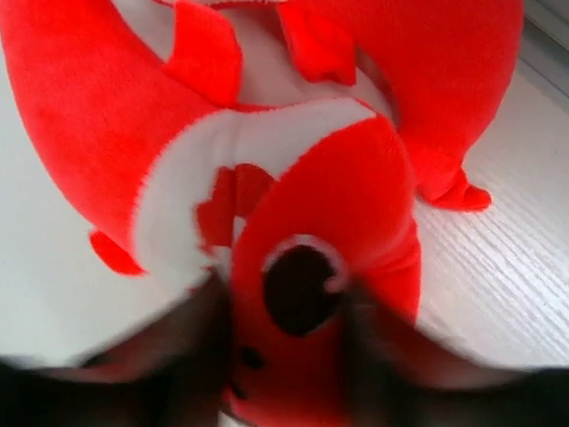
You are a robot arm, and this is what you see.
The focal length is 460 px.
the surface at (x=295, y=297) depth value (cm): 12
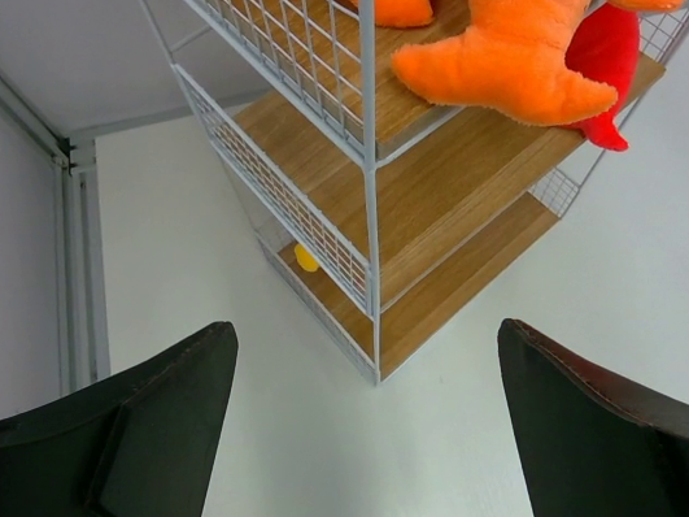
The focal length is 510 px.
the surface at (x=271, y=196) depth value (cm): 36
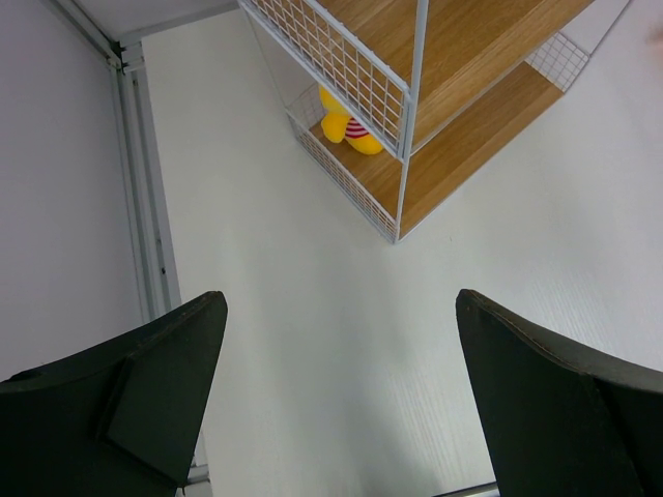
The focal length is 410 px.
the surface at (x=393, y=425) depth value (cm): 46
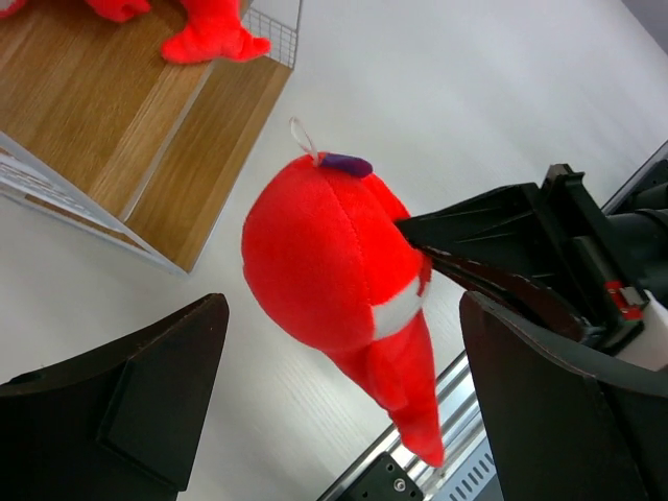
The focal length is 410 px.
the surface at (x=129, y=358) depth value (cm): 9
